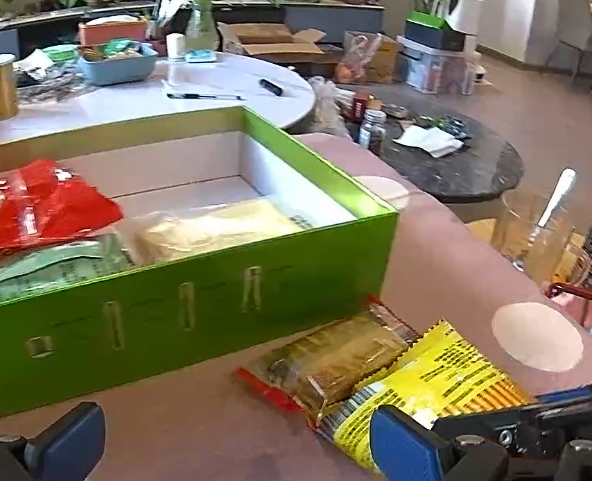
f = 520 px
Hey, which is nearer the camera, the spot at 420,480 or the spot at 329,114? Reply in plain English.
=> The spot at 420,480, it seems.
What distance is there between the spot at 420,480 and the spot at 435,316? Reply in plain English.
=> About 22.7 centimetres.
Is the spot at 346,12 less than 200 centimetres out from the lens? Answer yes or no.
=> no
